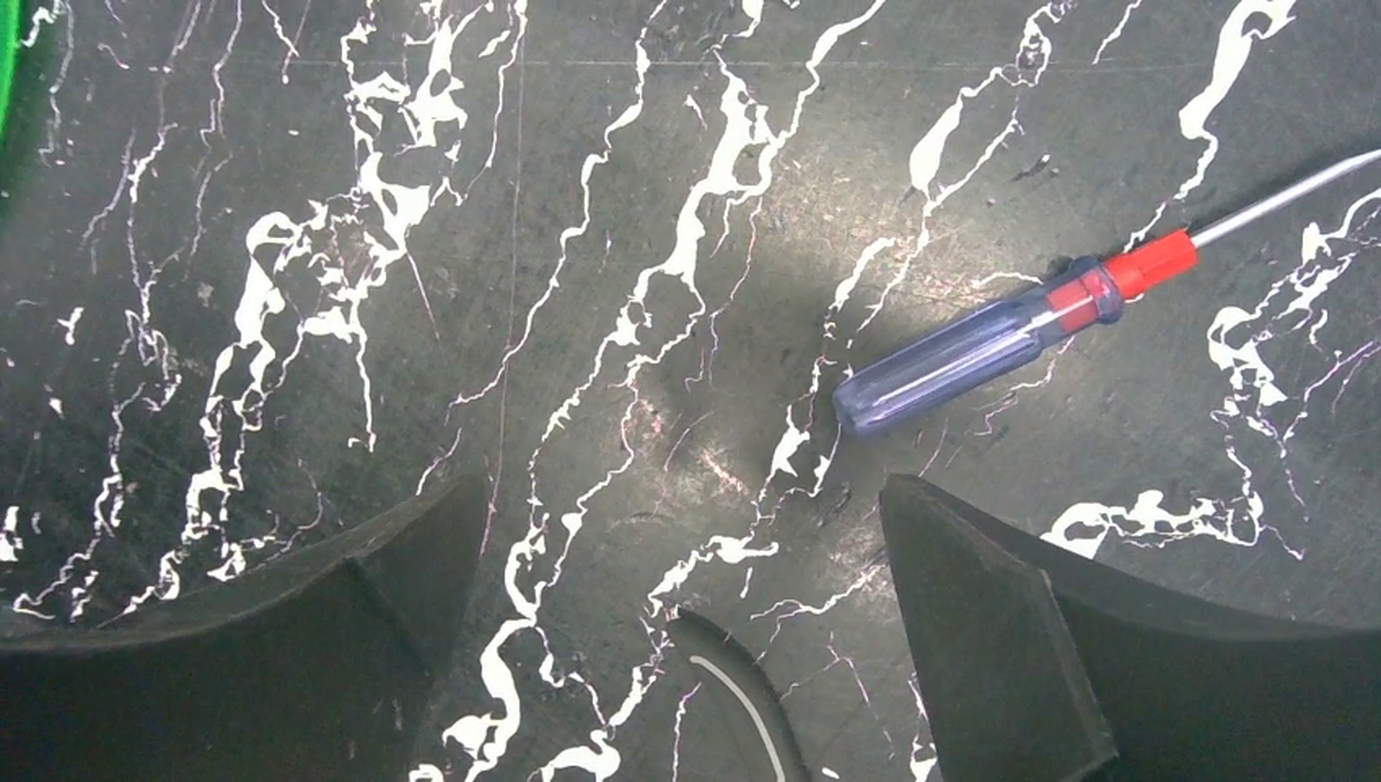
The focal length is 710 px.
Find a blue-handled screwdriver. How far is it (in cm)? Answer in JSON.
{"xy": [990, 342], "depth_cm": 19.8}
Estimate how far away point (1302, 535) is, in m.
0.206
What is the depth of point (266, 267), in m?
0.254
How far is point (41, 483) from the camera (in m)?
0.288
